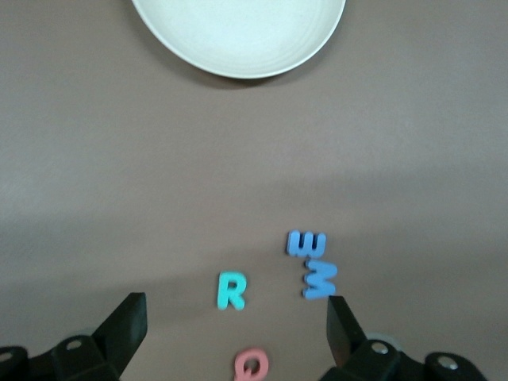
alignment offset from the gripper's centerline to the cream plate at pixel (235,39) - Left by 1.0 centimeters and up by 19.6 centimeters.
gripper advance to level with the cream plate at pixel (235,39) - 14.1 centimeters.
